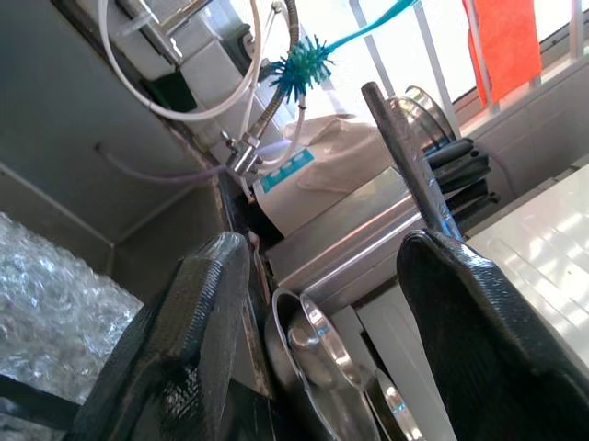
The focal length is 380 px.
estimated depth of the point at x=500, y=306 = 6 cm
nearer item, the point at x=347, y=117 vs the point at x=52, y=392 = The point at x=52, y=392
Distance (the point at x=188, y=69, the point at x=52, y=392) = 53 cm
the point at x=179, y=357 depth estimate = 6 cm
